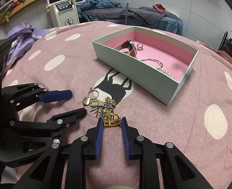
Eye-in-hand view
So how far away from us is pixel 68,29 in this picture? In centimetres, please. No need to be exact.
40 centimetres
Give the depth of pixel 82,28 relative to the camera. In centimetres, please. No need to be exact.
40 centimetres
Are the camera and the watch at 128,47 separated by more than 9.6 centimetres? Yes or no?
Yes
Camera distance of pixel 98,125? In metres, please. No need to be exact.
0.10 metres
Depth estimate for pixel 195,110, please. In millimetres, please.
118 millimetres
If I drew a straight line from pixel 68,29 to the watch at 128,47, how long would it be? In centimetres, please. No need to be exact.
43 centimetres
